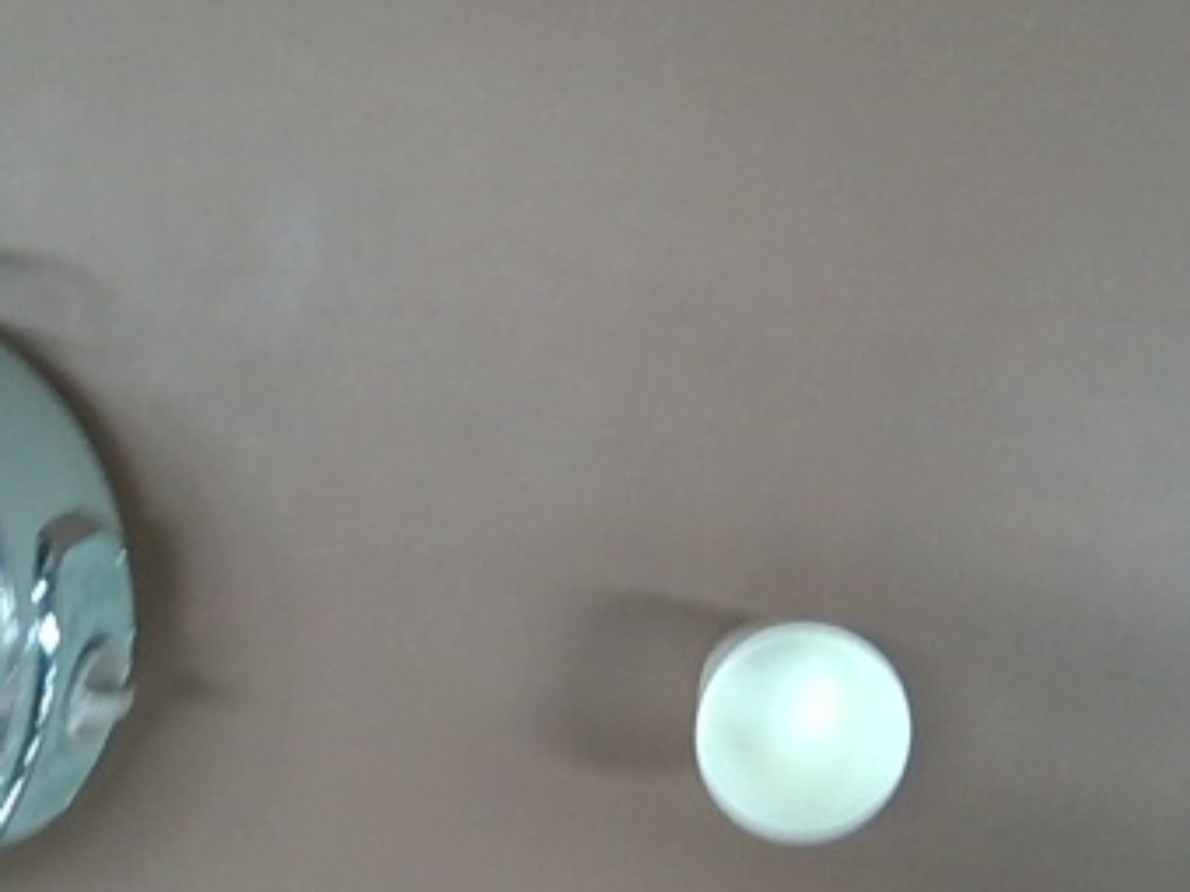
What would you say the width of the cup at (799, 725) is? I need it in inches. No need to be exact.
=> 3 in
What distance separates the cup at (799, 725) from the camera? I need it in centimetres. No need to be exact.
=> 49 cm
